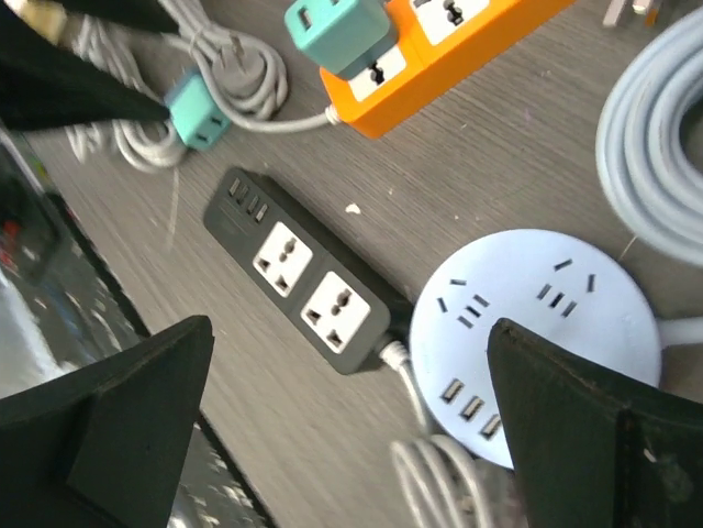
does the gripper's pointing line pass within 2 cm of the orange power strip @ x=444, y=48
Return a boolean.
False
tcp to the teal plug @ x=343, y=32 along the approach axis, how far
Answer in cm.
Approximately 15.5 cm
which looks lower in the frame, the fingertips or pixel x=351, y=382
Pixel x=351, y=382
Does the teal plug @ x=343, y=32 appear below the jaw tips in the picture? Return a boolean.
False
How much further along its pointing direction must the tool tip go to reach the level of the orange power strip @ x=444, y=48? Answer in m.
Approximately 0.159 m
